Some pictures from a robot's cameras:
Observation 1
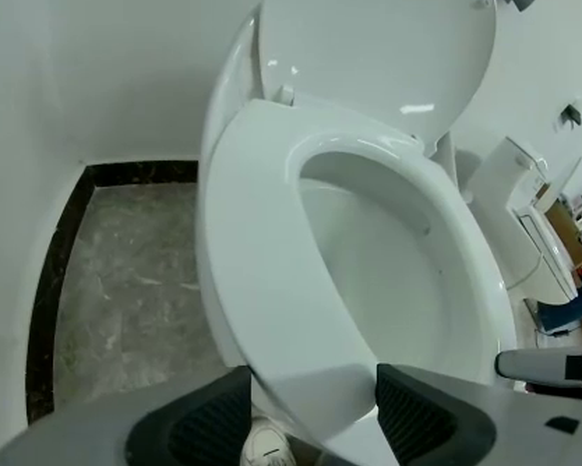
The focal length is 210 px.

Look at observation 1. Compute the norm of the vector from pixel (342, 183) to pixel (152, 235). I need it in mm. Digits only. 539
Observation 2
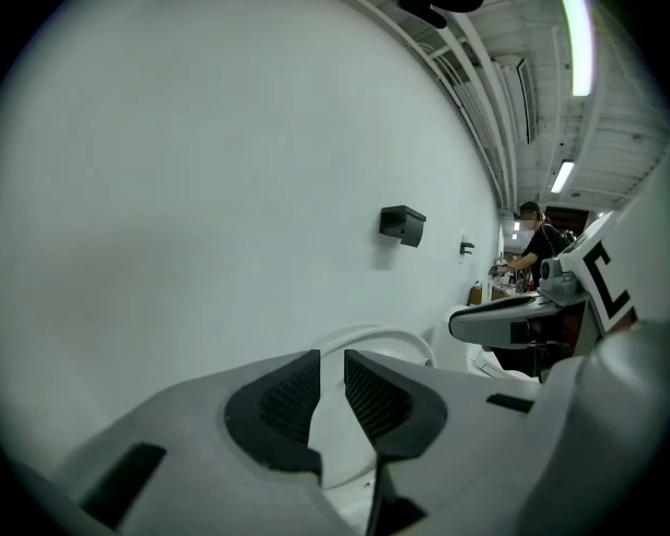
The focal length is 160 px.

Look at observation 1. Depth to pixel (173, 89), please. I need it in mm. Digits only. 496
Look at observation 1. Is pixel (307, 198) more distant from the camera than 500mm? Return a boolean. False
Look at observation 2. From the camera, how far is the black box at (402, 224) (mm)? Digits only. 545
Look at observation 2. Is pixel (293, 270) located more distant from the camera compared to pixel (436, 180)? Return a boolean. False
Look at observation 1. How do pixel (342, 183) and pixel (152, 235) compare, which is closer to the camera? pixel (342, 183)
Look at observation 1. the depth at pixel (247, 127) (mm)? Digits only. 202
